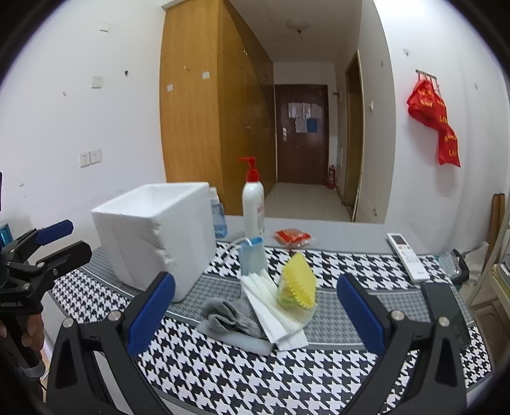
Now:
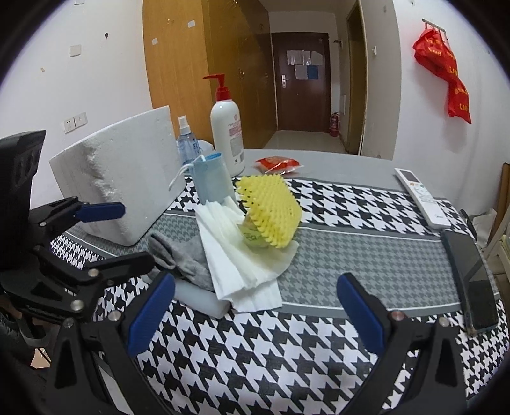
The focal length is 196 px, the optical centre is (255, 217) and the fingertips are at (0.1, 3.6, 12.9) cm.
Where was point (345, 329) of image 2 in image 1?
[350, 356]
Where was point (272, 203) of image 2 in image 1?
[304, 280]
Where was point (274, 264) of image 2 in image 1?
[301, 318]
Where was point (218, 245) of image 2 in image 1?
[264, 307]
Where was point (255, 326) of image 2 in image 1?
[292, 359]
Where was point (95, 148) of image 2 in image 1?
[160, 224]
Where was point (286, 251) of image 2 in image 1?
[309, 310]
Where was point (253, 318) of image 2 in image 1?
[290, 354]
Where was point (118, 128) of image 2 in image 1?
[176, 206]
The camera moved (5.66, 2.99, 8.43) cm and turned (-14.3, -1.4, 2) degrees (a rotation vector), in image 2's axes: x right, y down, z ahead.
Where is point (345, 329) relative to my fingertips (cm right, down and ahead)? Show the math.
Same point in image 1: (350, 356)
Lens distortion: too large to triangulate
Depth ≈ 13.3 cm
Right of the camera ≈ 7.7 cm
Down from the camera ≈ 9.5 cm
Offset = (right, down, depth) − fingertips = (7.7, 9.5, 13.3) − (0.1, 3.6, 12.9) = (7.6, 5.9, 0.4) cm
Between the fingers? no
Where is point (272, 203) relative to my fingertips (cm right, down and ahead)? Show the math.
Same point in image 1: (304, 280)
Lens distortion: too large to triangulate
Depth ≈ 17.7 cm
Right of the camera = (x − centre x) × depth / focal length = (272 − 255) × 17.7 / 196 = 1.5 cm
Down from the camera = (y − centre y) × depth / focal length = (203 − 217) × 17.7 / 196 = -1.3 cm
Offset = (right, down, depth) − fingertips = (1.5, -1.3, 17.7) − (0.1, 3.6, 12.9) = (1.4, -4.9, 4.8) cm
Between the fingers? no
